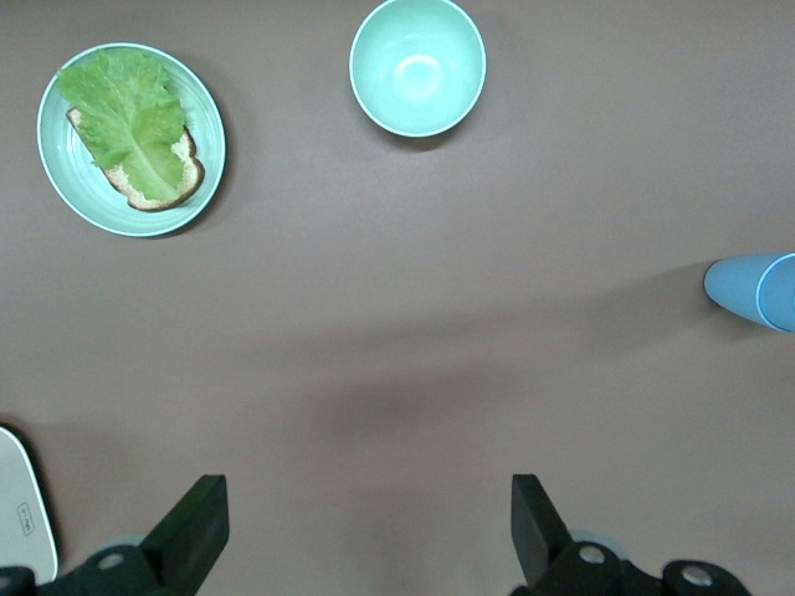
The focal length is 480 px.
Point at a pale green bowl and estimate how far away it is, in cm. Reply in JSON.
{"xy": [417, 63], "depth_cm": 50.9}
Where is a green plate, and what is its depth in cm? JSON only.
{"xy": [56, 163], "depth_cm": 51.8}
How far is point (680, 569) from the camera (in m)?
0.098
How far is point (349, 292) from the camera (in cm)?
55.8
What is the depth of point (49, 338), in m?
0.567
